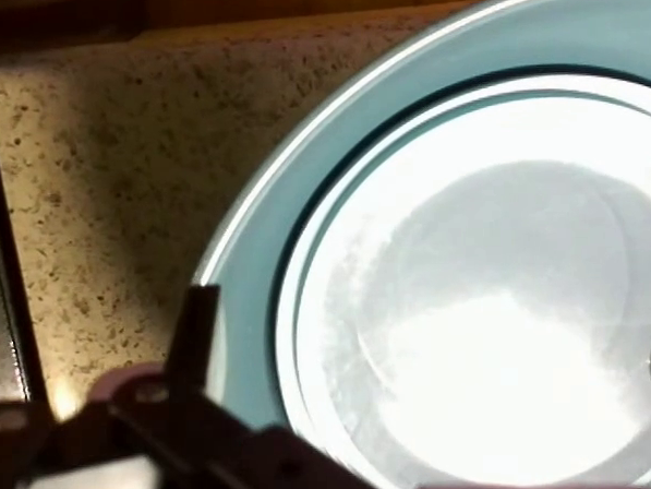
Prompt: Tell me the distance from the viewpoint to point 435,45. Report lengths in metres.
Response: About 0.226 metres.

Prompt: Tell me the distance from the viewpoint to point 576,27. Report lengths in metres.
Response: About 0.266 metres.

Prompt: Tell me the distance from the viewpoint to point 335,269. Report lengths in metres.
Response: About 0.333 metres.

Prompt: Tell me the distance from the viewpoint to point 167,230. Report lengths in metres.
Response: About 0.356 metres.

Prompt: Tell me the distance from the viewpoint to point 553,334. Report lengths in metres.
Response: About 0.364 metres.

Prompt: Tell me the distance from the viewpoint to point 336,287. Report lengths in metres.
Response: About 0.337 metres.

